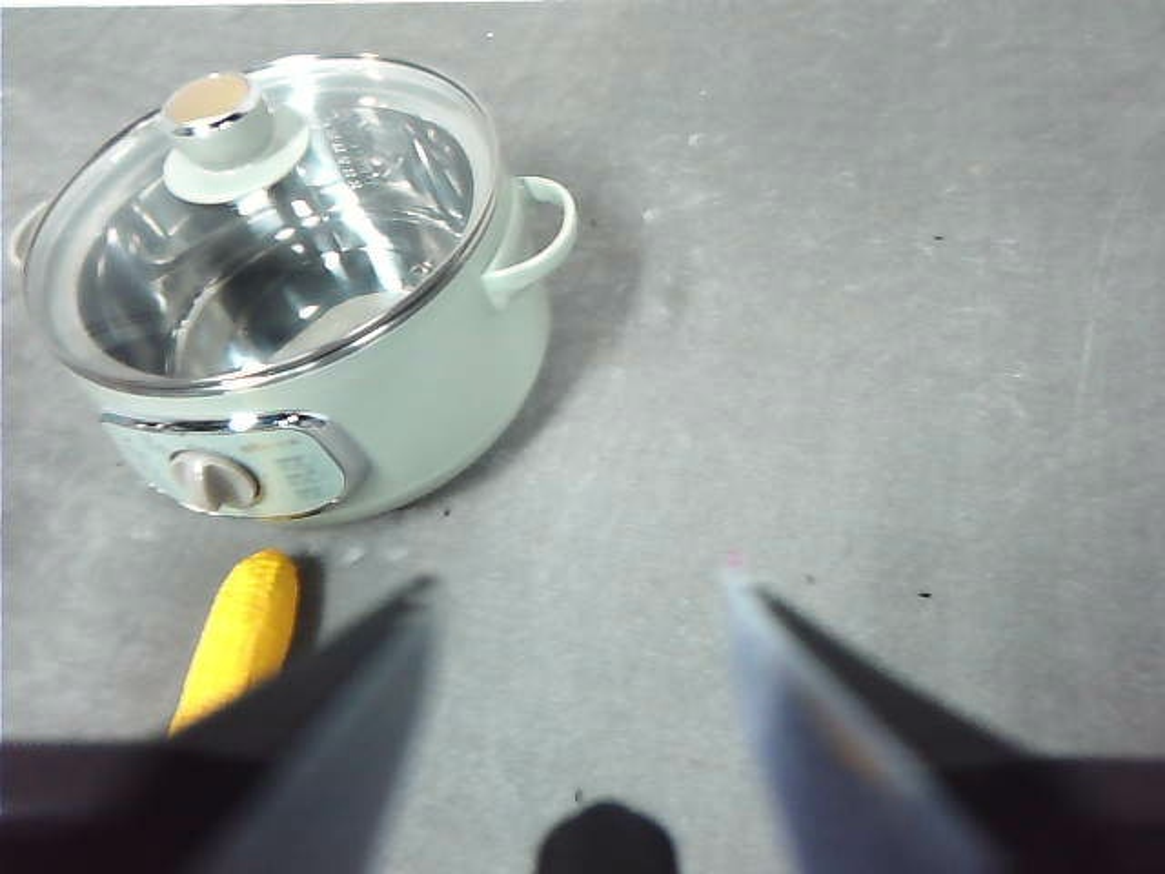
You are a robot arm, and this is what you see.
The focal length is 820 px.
Prompt: Give me the range from the camera to the pot.
a) 19 inches
b) 7 inches
c) 11 inches
Response: a

Prompt: For the pot, is its width over 4 inches?
a) No
b) Yes
Response: b

